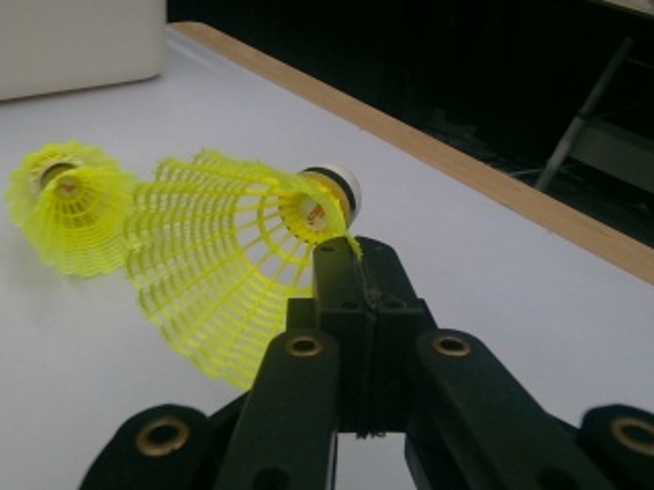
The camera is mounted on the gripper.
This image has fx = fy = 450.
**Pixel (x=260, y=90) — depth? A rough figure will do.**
19 in

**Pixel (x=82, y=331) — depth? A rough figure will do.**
9 in

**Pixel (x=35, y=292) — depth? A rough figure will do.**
9 in

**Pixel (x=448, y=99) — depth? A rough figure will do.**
68 in

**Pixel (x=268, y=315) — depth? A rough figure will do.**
7 in

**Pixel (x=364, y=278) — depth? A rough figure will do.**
4 in

